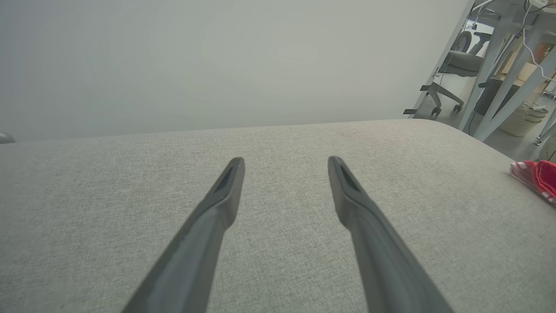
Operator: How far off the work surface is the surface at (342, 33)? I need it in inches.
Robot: 5.4 inches
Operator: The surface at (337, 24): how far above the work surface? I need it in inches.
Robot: 6.1 inches
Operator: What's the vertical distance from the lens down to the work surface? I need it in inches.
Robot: 6.6 inches
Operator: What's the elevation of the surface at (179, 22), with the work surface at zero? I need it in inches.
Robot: 4.7 inches
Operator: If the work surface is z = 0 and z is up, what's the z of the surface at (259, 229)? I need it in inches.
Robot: 0.0 inches
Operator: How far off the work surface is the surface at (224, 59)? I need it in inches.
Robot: 2.1 inches
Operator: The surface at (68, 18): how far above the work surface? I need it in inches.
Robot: 4.4 inches
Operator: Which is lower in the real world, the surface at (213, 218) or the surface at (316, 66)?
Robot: the surface at (316, 66)
